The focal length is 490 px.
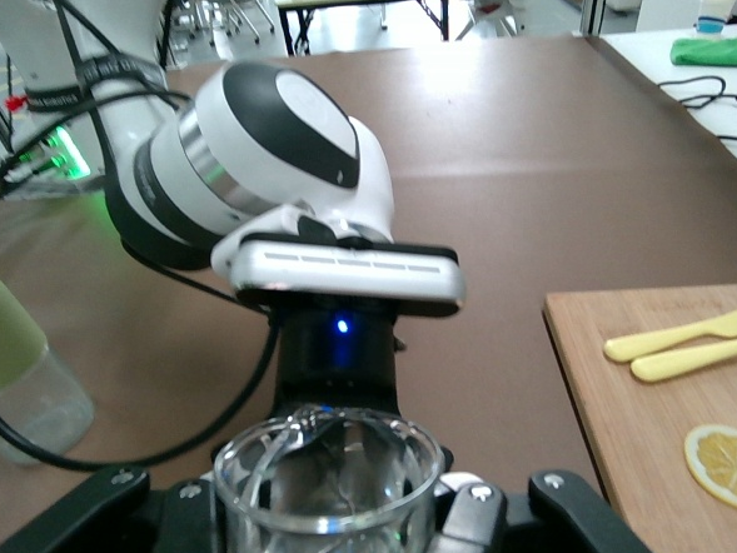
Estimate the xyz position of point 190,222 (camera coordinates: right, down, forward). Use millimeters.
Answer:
(-107, -33, 294)

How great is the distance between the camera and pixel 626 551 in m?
0.083

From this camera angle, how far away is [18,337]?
1.160 feet

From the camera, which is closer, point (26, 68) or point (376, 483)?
point (376, 483)

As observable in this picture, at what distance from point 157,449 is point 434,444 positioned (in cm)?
34.6

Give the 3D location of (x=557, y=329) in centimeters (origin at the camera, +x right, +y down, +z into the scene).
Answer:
(16.9, 4.8, 42.7)

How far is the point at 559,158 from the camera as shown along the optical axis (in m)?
0.712

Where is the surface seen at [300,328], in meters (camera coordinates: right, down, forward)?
(-0.033, 0.026, 0.241)

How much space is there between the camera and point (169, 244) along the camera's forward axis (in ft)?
1.027

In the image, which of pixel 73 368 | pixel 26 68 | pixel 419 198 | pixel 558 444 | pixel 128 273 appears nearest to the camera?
pixel 558 444

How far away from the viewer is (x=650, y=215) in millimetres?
575

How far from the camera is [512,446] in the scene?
1.191 feet

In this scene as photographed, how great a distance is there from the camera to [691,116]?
2.573 ft

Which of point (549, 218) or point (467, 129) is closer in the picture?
point (549, 218)

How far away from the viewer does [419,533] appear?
0.100 metres

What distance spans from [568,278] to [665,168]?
30.0 cm

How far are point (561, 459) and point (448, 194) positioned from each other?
1.314 ft

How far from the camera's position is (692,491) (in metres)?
0.305

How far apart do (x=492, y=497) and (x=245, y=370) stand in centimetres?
37.1

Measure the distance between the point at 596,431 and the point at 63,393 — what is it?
1.357ft

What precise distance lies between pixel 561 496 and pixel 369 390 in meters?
0.144

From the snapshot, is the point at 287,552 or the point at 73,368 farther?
the point at 73,368

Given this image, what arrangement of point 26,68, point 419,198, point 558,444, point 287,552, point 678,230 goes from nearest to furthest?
point 287,552, point 558,444, point 678,230, point 419,198, point 26,68
